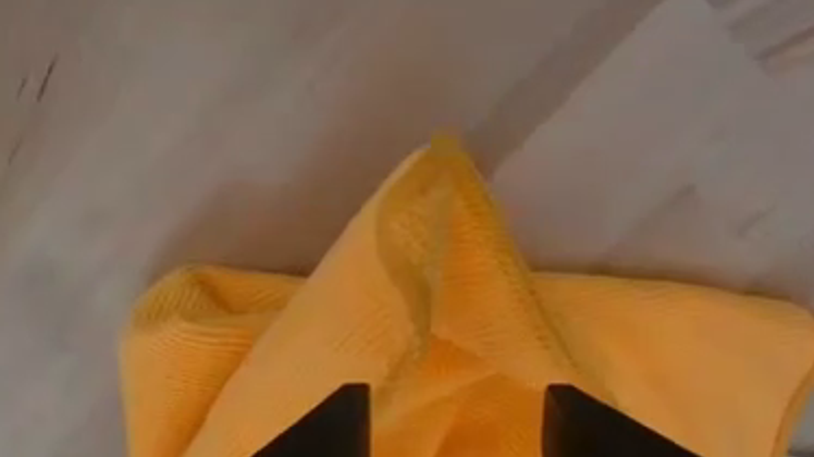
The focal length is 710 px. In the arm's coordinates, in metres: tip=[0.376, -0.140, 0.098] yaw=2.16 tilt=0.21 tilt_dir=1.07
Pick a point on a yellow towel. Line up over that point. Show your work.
Yellow towel: pixel (669, 338)
Going straight down, the gripper lands at: (442, 336)
Error right in the picture ≈ 0.085 m
Error up in the picture ≈ -0.053 m
Picture right, in the arm's axes = (cos(yaw), sin(yaw)) = (cos(2.16), sin(2.16)) = (-0.556, 0.831)
Picture up, in the arm's axes = (-sin(yaw), cos(yaw)) = (-0.831, -0.556)
Move = error right × picture right + error up × picture up = 0.085 × (-0.556, 0.831) + (-0.053) × (-0.831, -0.556) = (-0.003, 0.100) m
Target = tip + move = (0.376, -0.140) + (-0.003, 0.100) = (0.373, -0.040) m
Distance to move = √((-0.003)² + 0.100²) = 0.100 m
Lined up before the move (within 0.02 m)? 0.100 ≥ 0.02, so no
